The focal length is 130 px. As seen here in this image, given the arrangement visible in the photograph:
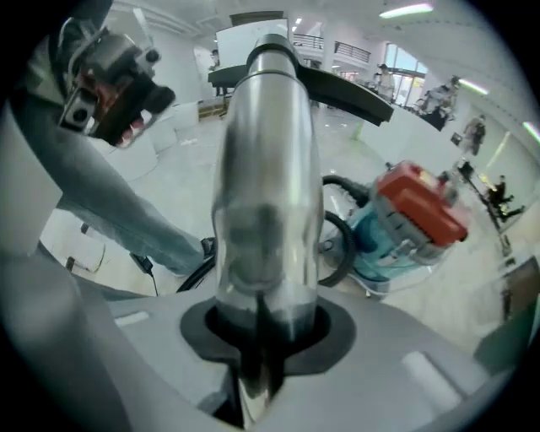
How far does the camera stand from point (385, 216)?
25.1cm

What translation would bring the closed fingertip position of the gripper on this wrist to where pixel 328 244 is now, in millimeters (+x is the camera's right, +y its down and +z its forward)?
(231, 61, 356)

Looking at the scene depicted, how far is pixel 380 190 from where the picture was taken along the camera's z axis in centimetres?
27.9

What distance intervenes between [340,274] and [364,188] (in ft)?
0.978

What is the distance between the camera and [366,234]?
332 millimetres

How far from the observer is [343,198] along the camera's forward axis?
717mm

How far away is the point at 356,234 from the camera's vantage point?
37.8 cm

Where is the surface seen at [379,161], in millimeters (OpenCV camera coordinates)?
(1116, -551, 1016)

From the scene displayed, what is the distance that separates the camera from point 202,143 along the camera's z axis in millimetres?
1337

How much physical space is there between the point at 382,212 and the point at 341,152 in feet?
3.654

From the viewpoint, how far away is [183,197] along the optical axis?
2.579 feet

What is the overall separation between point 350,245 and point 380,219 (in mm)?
129

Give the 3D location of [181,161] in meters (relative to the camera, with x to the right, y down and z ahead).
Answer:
(-0.922, -0.554, 1.100)

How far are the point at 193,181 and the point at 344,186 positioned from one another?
0.989m

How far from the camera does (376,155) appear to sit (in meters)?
1.087

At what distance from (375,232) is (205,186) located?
0.962 meters

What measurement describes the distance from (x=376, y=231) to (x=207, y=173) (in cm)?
109.3

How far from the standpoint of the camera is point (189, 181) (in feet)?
2.890

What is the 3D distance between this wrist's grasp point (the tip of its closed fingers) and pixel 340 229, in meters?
0.387

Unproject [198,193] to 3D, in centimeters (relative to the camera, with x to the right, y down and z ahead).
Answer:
(-49.5, -14.7, 79.6)
